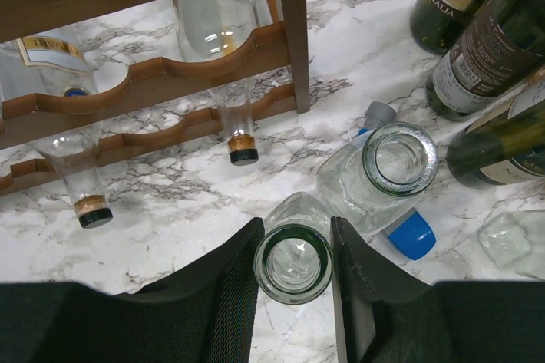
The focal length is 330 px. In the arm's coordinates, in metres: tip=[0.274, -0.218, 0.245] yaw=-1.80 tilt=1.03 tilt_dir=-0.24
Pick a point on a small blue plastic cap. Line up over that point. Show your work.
Small blue plastic cap: pixel (411, 236)
Going straight down, the gripper lands at: (297, 224)
Error right in the image: about 0.116 m
Error up in the image: about -0.007 m
Image right, in the arm's axes = (cos(yaw), sin(yaw)) = (cos(-1.80), sin(-1.80)) = (-0.227, -0.974)
Image up, in the arm's axes = (-sin(yaw), cos(yaw)) = (0.974, -0.227)
Move = error right * image right + error up * image up = 0.116 * (-0.227, -0.974) + (-0.007) * (0.974, -0.227) = (-0.033, -0.111) m
Goal = tip + move = (0.274, -0.218) + (-0.033, -0.111) = (0.241, -0.329) m
Distance to move = sqrt((-0.033)^2 + (-0.111)^2) = 0.116 m
Lined up before moving (within 0.02 m)? 0.116 >= 0.02, so no
